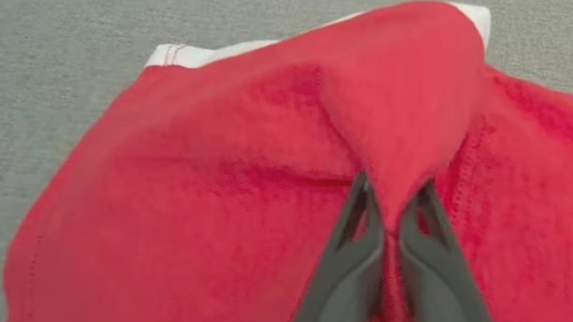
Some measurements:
Prompt: How far off is the point at <144, 2> from the point at <72, 51>? In centimeters, please. Digits only.
Response: 4.9

Prompt: How far does the point at <315, 0> lie from the point of view of this shot? In centimeters, please. Digits only.
Response: 27.6

Prompt: Report the point-to-point distance between the point at <315, 0> and the point at <1, 37>. In centimeters, please. Digits only.
Response: 17.1

Prompt: What's the z-distance of the point at <1, 37> from the camera? In centimeters, please. Digits only.
Response: 27.4

Prompt: For this image, is the point at <502, 32> less than 16 cm away from the camera? Yes or no?
Response: no

Prompt: How far would I have to move to get from the point at <502, 32> to the point at <53, 140> in a straight line? In centimeters, please. Digits only.
Response: 24.2

Prompt: the camera and the point at <144, 2> more than 14 cm apart? Yes or no?
Response: yes

Prompt: If I'm looking through this camera, how far away is the point at <567, 28>? In centimeters, please. Digits only.
Response: 25.3

